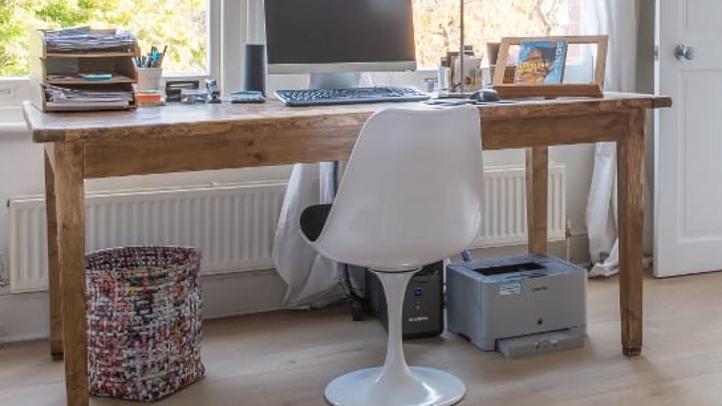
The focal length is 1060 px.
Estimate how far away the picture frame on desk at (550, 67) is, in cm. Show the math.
Endpoints: (491, 67), (606, 65)
Real size ≈ 36.3 cm
Size in pixels = √((606 - 491)² + (67 - 65)²) = 115 px
Depth = focal length · real size / size in pixels = 1060 · 36.3 / 115 = 334.6 cm
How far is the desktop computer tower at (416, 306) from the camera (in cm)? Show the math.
Endpoints: (366, 300), (445, 300)
Real size ≈ 26.3 cm
Size in pixels = 445 - 366 = 79 px
Depth = focal length · real size / size in pixels = 1060 · 26.3 / 79 = 352.9 cm
